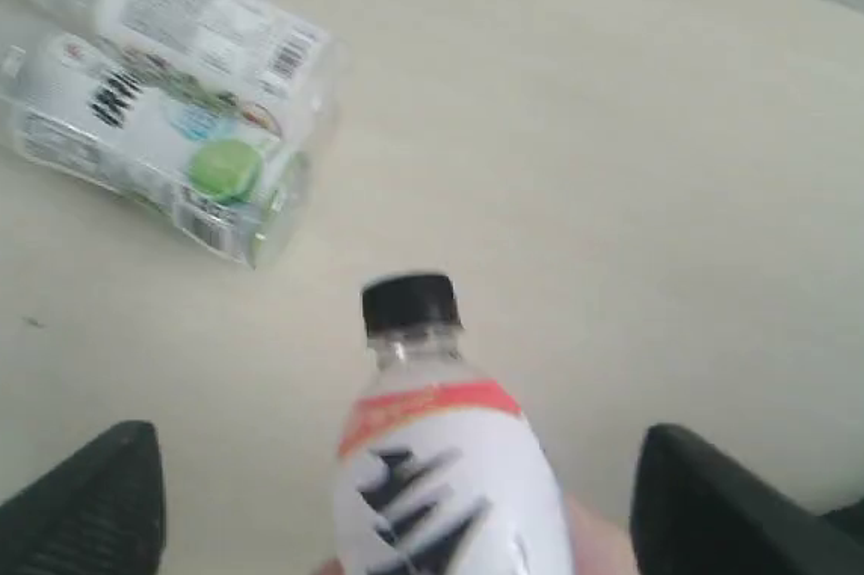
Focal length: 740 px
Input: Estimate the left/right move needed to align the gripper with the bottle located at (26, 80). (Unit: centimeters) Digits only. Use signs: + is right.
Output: -19.8
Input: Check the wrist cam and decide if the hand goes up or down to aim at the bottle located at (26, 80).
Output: up
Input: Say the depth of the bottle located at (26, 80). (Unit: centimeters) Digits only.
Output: 40.9
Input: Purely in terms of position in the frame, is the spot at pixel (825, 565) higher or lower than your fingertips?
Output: lower
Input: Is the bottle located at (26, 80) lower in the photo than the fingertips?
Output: no
